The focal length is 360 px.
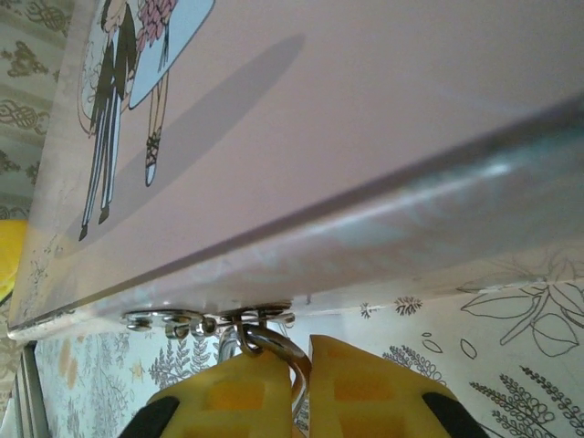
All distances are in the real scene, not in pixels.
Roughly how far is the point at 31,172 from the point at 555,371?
0.618 metres

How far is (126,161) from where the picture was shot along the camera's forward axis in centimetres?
7.4

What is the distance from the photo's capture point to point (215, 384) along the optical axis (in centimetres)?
7.0

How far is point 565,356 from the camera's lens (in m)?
0.082

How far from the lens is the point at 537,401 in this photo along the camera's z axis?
8.4 cm

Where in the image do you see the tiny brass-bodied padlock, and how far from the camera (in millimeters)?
(266, 345), 83 millimeters

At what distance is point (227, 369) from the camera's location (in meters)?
0.074

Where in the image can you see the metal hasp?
[164,321]

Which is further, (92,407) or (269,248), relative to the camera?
(92,407)

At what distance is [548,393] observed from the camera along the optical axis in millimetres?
83

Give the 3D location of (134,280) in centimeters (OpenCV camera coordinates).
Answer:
(-2.8, 1.1, 6.1)

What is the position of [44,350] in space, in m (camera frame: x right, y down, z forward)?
(-0.317, 0.167, 0.446)

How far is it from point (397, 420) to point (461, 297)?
0.175ft

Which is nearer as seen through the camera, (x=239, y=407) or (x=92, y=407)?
(x=239, y=407)

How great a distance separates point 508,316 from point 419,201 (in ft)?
0.263

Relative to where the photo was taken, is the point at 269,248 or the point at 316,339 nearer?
the point at 269,248

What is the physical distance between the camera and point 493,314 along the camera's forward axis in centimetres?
9.5

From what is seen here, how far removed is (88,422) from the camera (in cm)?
28.9
